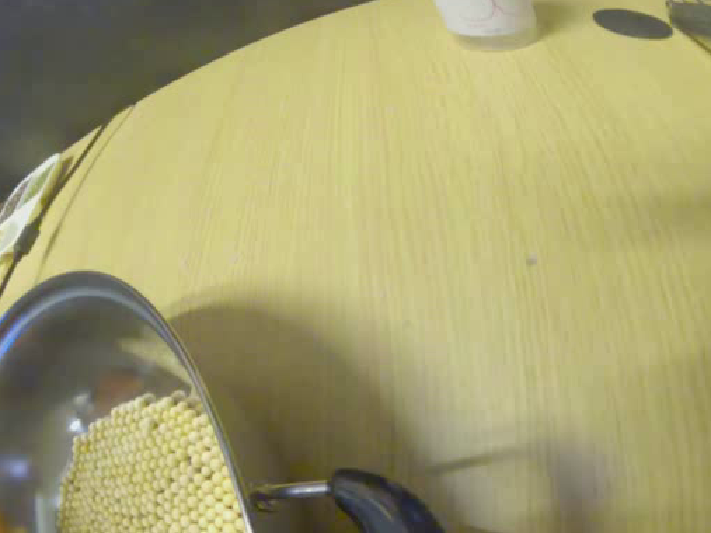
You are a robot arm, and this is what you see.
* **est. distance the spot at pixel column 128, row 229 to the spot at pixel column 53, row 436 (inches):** 7
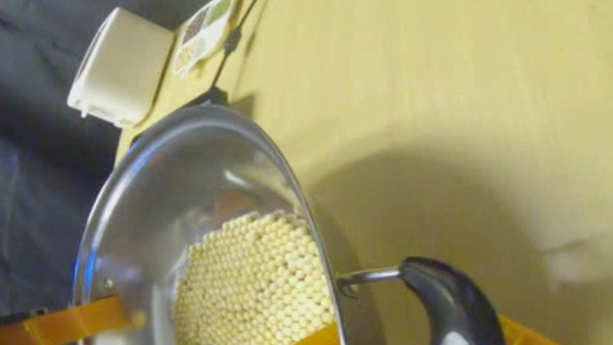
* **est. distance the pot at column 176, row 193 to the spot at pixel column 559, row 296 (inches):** 11
